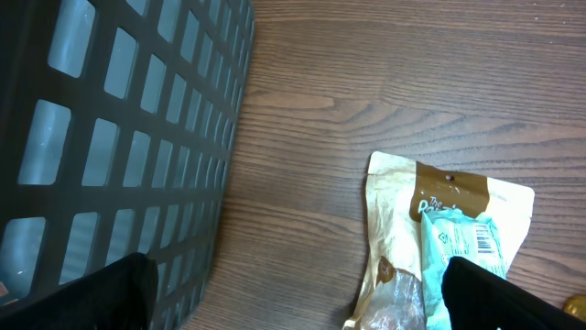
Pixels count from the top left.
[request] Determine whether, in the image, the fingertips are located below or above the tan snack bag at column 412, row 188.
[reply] In the image, the fingertips are below the tan snack bag at column 412, row 188.
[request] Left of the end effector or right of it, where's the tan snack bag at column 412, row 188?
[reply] Compared with the jaws, the tan snack bag at column 412, row 188 is off to the right.
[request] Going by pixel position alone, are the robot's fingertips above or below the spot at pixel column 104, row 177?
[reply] The robot's fingertips appear below the spot at pixel column 104, row 177 in the photo.
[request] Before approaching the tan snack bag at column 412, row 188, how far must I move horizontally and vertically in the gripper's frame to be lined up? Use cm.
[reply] In the tool frame, pointing the fingers straight at the tan snack bag at column 412, row 188 calls for a shift of 10.9 centimeters right and 6.6 centimeters down.
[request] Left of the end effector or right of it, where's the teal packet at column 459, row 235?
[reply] Compared with the jaws, the teal packet at column 459, row 235 is off to the right.
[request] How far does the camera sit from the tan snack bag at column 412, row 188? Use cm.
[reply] The camera sees the tan snack bag at column 412, row 188 at a depth of 27.2 centimeters.
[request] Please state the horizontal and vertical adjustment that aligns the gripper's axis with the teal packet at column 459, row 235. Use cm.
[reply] In gripper coordinates, pointing the fingers straight at the teal packet at column 459, row 235 calls for a shift of 13.8 centimeters right and 8.8 centimeters down.
